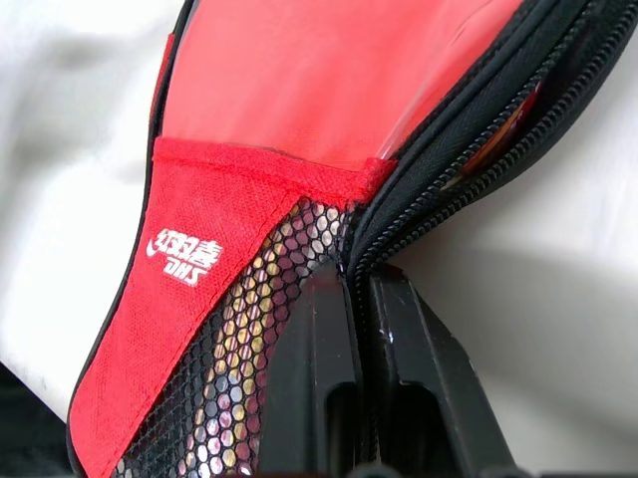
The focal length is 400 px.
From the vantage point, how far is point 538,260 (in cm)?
9.6

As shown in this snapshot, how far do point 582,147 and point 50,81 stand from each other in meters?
0.332

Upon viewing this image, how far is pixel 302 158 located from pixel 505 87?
0.052 metres

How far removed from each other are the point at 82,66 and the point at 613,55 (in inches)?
11.73

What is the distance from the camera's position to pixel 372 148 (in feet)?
0.304

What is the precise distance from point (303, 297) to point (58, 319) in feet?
0.633

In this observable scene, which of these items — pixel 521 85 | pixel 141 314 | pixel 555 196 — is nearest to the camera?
pixel 521 85

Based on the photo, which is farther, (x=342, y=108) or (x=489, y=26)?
(x=342, y=108)

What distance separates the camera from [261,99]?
12.7 centimetres

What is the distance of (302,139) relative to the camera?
11.0cm

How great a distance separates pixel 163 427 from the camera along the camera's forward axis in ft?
0.371

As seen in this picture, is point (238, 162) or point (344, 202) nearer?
point (344, 202)

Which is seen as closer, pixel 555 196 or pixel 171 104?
pixel 555 196

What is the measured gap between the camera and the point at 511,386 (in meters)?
0.094

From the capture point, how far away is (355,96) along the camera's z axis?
0.341 ft

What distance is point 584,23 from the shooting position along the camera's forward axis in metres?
0.069

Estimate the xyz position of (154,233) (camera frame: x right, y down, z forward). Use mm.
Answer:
(-57, -2, 141)

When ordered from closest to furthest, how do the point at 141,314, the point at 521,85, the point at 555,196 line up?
1. the point at 521,85
2. the point at 555,196
3. the point at 141,314

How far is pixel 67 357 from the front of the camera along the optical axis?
0.199 metres

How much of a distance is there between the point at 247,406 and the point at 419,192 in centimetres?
6.5

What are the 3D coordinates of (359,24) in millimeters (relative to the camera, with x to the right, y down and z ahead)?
(13, -61, 111)

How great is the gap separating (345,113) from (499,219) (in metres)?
0.049

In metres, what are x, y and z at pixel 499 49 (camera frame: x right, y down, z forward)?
(0.034, -0.035, 0.073)
